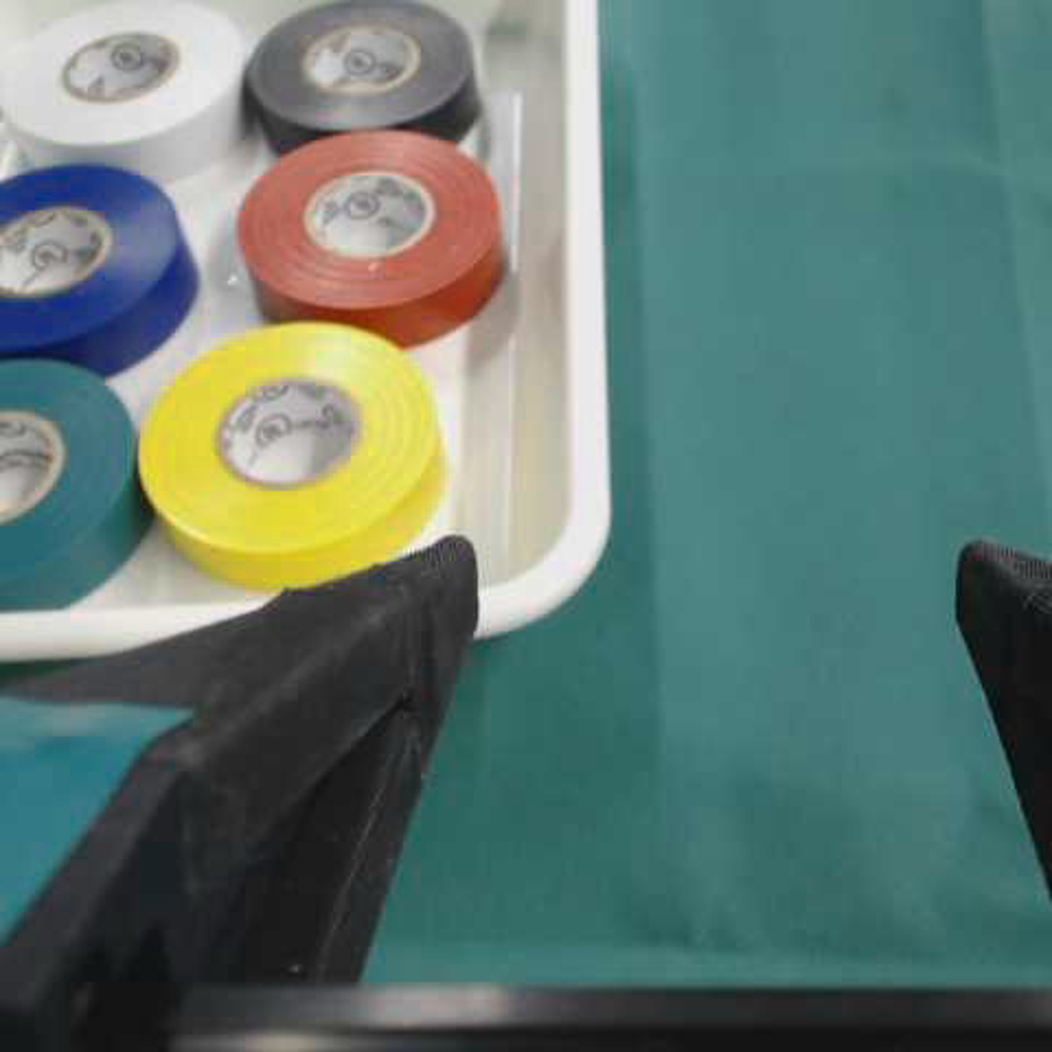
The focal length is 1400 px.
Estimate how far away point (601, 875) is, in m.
0.308
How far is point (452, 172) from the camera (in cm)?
41.3
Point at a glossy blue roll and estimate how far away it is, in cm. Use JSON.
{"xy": [99, 323], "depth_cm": 37.7}
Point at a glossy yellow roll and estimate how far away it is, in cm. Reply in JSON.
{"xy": [290, 448], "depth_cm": 37.6}
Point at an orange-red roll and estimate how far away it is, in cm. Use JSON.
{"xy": [373, 229], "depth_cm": 42.5}
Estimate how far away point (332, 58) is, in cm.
44.2
